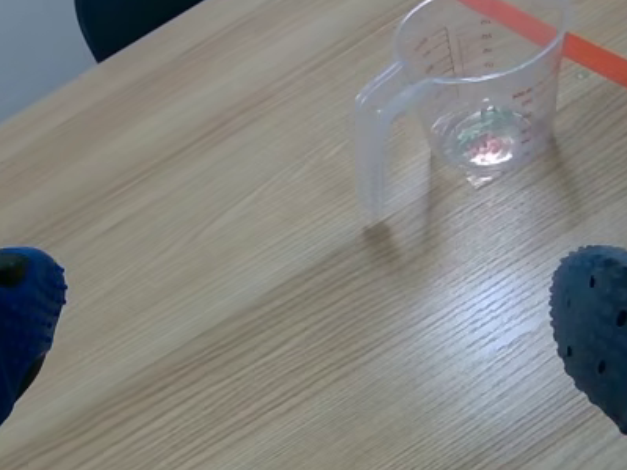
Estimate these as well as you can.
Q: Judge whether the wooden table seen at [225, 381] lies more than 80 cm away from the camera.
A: no
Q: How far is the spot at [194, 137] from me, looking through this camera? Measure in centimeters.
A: 50.6 cm
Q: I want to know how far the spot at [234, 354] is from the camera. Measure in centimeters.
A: 35.9 cm
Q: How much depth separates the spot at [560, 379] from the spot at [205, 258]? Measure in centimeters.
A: 11.6 cm
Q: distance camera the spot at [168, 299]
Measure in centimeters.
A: 40.1 cm
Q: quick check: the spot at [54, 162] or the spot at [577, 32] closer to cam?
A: the spot at [577, 32]
